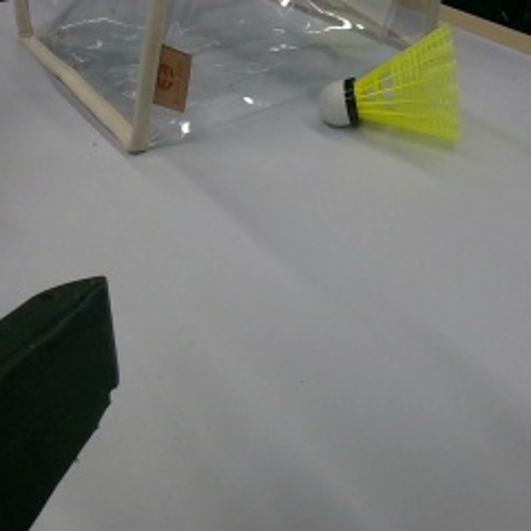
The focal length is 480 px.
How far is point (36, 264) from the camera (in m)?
0.209
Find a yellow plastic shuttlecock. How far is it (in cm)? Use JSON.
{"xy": [403, 96], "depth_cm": 27.1}
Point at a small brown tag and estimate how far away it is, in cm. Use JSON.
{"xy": [171, 87], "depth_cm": 25.7}
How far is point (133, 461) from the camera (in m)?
0.150
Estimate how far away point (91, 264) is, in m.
0.210
